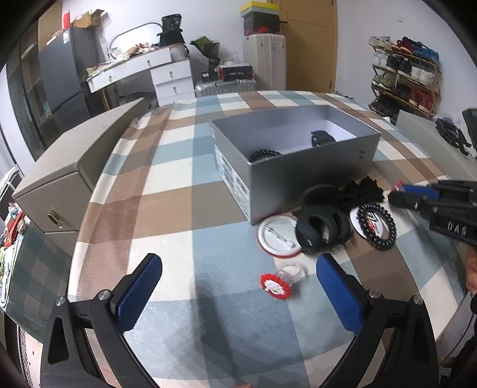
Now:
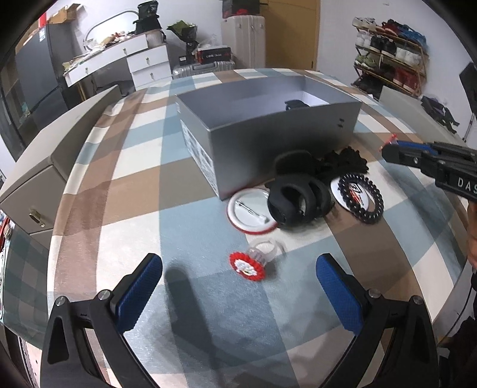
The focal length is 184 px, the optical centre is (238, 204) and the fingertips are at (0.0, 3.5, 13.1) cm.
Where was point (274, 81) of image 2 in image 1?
[301, 110]
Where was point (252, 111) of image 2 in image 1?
[281, 140]
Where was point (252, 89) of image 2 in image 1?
[281, 118]
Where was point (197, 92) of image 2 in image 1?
[230, 119]
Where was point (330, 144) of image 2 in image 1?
[351, 175]
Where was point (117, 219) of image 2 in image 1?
[148, 234]
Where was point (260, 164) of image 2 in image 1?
[289, 194]
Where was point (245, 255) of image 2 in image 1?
[275, 277]
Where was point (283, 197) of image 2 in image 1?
[310, 226]
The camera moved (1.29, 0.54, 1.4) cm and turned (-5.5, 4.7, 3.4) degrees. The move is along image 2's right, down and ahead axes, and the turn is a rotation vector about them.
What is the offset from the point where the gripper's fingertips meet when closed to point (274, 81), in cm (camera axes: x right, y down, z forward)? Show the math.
Match in image 1: (301, 110)
Lens distortion: too large to triangulate
Depth ≈ 18.4 cm
Right of the camera ≈ 4.3 cm
Down from the camera ≈ -14.8 cm
From the fingertips = (right, down, depth) − fingertips = (4.3, -14.8, 18.4) − (0.0, 3.5, 13.1) = (4.3, -18.3, 5.3) cm
Would closing now pinch that exact spot? no
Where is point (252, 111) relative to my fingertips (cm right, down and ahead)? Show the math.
Match in image 1: (281, 140)
Lens distortion: small
With the camera's turn undone = (281, 140) rotated by (5.5, -4.7, -3.4) degrees = (262, 119)
Shift in x = 262 − 252 = 10 px
Pixels from centre = 262 − 238 = 24 px
Depth = (focal length × move right − pixels from centre × move ahead) ÷ shift = (184 × 1.29 − 24 × 1.4) ÷ 10 = (237.36 − 33.6) ÷ 10 = 203.76 ÷ 10 = 20.4 cm
Right of the camera ≈ 1.6 cm
Down from the camera ≈ -11.3 cm
From the fingertips = (right, down, depth) − fingertips = (1.6, -11.3, 20.4) − (0.0, 3.5, 13.1) = (1.6, -14.8, 7.3) cm
Would closing now pinch that exact spot? no
